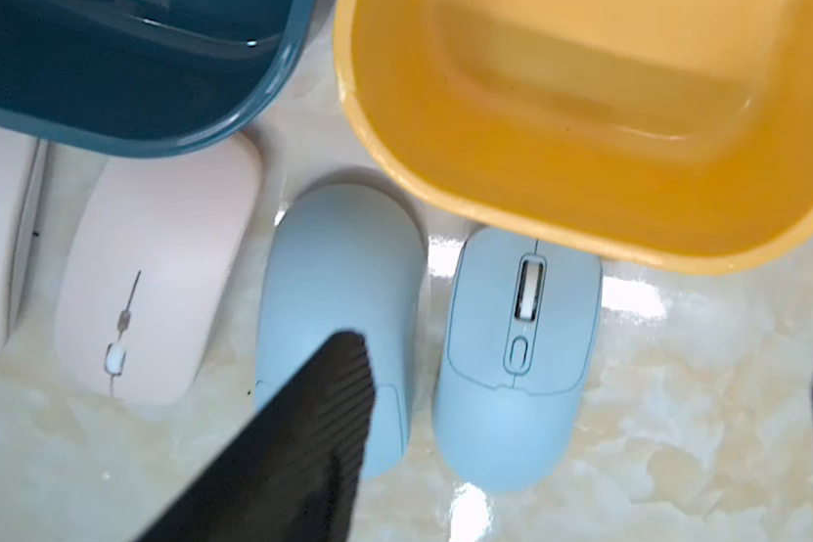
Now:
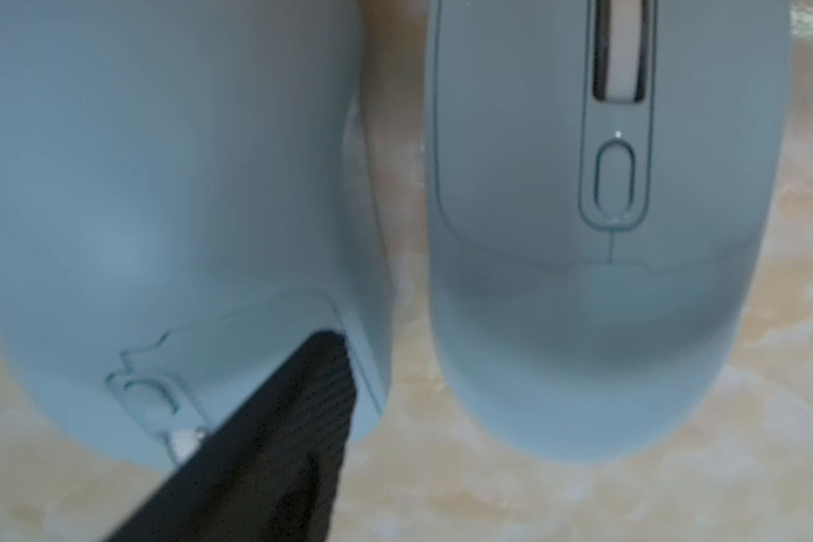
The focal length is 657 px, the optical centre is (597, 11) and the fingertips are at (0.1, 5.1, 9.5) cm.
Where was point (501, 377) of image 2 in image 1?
[461, 441]
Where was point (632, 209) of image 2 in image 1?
[524, 366]
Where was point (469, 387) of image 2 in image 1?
[444, 448]
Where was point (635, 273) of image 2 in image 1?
[522, 394]
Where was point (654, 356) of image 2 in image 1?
[527, 436]
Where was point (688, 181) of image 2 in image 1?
[549, 356]
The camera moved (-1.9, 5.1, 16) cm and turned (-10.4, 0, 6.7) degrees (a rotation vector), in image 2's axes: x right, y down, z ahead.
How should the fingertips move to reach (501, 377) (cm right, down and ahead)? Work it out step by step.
Match in image 1: (461, 441)
Lens distortion: small, but non-square pixels can throw off triangulation
Depth by eye ≈ 10.4 cm
Right of the camera ≈ -1.5 cm
Down from the camera ≈ 5.4 cm
Offset = (right, down, depth) - fingertips = (-1.5, 5.4, 10.4) - (0.1, 5.1, 9.5) = (-1.6, 0.3, 0.9) cm
Between the fingers? maybe
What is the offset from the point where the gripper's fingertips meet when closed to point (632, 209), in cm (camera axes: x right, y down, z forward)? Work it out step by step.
Match in image 1: (524, 366)
Lens distortion: small, but non-square pixels can throw off triangulation
Depth by eye ≈ 9.4 cm
Right of the camera ≈ 0.5 cm
Down from the camera ≈ 2.6 cm
Offset = (right, down, depth) - fingertips = (0.5, 2.6, 9.4) - (0.1, 5.1, 9.5) = (0.4, -2.5, -0.1) cm
Between the fingers? no
